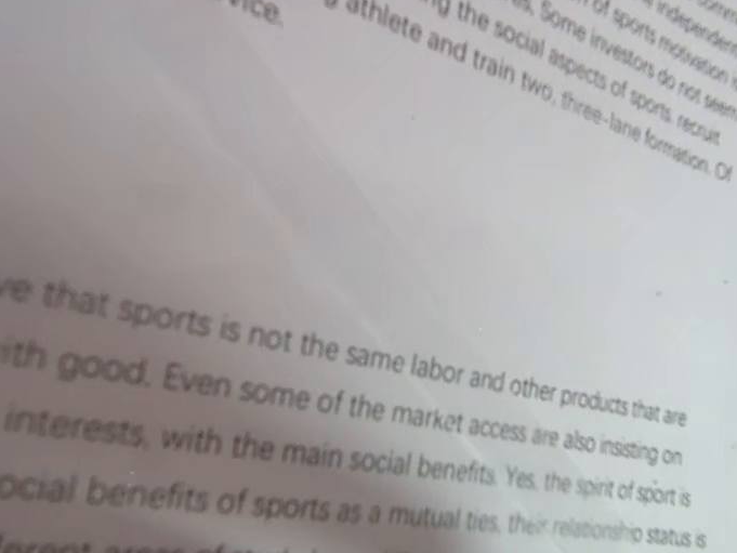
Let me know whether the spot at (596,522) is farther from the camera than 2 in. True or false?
True

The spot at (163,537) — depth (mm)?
88

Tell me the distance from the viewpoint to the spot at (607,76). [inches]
4.6

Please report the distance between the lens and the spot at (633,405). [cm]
11.6

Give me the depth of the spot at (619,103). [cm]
11.7

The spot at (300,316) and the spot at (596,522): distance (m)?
0.058

